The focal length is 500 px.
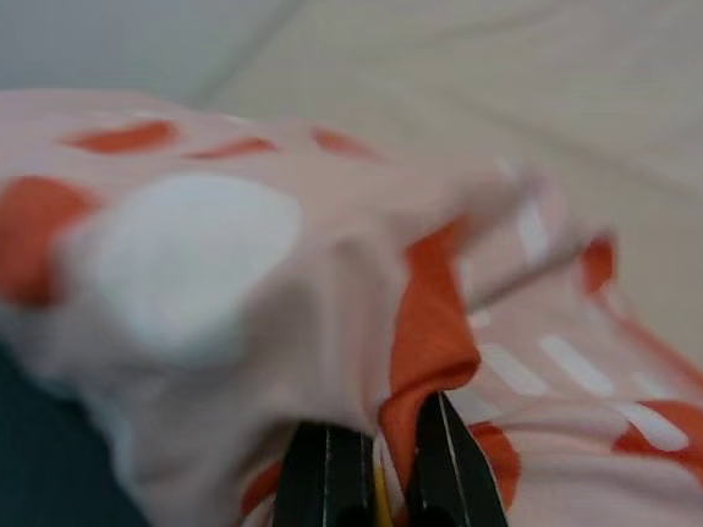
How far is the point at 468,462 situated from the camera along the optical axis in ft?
0.244

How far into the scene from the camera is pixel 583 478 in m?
0.097

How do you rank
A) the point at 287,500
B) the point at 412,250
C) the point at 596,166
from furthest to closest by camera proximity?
1. the point at 596,166
2. the point at 412,250
3. the point at 287,500

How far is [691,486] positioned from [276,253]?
88 mm

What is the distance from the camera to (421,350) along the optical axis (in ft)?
0.272

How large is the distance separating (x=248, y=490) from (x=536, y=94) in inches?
18.47

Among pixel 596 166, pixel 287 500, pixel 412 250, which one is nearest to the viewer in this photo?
pixel 287 500

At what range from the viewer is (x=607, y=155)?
406 millimetres

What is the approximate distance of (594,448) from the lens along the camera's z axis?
0.330 ft

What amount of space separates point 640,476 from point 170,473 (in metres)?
0.091

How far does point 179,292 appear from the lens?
0.279ft

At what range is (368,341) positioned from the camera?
0.080m

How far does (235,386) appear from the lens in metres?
0.083

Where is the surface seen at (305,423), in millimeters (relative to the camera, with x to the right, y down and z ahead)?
(-7, 25, 77)

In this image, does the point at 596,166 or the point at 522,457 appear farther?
the point at 596,166

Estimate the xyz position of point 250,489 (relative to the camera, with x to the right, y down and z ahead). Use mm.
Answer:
(-18, 41, 88)

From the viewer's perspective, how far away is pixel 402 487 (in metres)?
0.074

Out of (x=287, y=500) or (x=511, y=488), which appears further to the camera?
(x=511, y=488)

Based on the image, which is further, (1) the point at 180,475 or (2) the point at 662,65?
(2) the point at 662,65

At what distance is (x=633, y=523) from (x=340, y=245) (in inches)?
2.97

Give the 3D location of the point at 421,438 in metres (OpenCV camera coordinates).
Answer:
(0.011, 0.027, 0.076)

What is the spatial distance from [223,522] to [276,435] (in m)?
0.027

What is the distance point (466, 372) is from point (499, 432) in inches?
1.32
